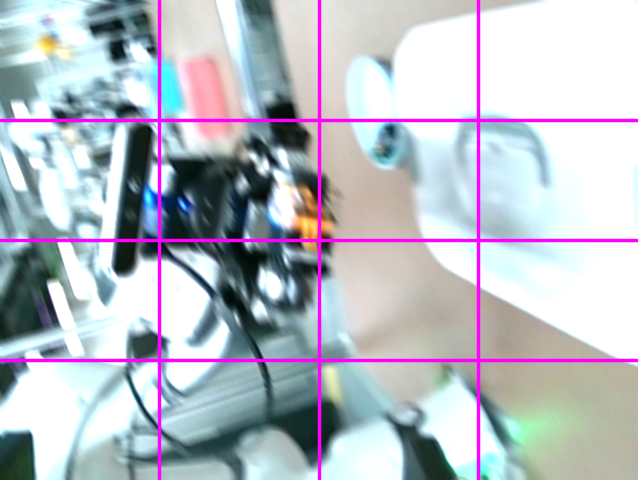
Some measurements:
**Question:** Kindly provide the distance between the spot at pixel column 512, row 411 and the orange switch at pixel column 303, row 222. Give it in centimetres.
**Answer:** 65.6

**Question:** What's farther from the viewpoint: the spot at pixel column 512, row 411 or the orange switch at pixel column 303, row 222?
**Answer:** spot at pixel column 512, row 411

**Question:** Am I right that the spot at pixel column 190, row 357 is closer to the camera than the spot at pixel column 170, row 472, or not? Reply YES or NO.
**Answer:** YES

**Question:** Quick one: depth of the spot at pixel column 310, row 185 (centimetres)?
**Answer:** 42.9

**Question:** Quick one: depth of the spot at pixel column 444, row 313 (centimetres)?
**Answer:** 107.7

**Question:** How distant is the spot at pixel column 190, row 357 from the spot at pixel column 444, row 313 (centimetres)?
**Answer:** 62.6

